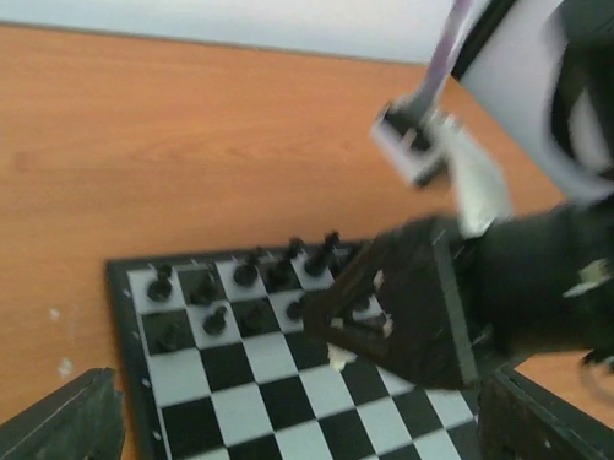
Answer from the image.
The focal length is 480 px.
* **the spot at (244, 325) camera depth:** 335 millimetres
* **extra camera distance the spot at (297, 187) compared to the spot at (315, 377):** 150 millimetres
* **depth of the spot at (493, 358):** 187 millimetres
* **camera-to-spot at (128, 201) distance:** 387 millimetres
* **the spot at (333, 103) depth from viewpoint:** 621 millimetres
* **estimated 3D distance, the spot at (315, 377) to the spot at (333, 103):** 393 millimetres
